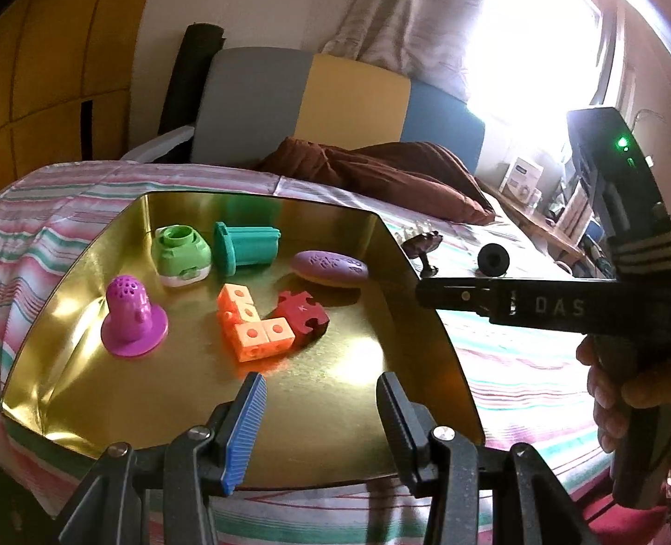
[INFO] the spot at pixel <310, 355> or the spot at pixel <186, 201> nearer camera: The spot at pixel <310, 355>.
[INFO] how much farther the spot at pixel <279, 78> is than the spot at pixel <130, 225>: 24 in.
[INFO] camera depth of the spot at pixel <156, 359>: 6 in.
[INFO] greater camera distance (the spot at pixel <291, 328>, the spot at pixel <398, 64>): The spot at pixel <398, 64>.
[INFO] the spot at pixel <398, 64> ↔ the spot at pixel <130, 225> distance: 45 in.
